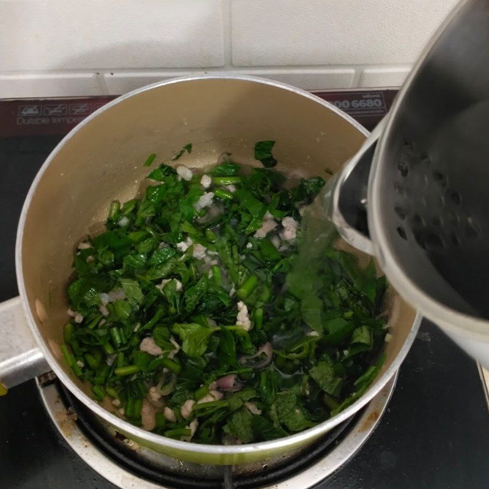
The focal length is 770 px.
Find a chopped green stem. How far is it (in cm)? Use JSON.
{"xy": [210, 405], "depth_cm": 37.8}
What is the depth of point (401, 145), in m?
0.277
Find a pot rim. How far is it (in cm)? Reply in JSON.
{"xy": [143, 432], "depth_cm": 30.6}
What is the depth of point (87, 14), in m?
0.379
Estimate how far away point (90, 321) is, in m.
0.403
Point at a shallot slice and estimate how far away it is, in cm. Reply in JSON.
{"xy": [258, 354], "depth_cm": 40.5}
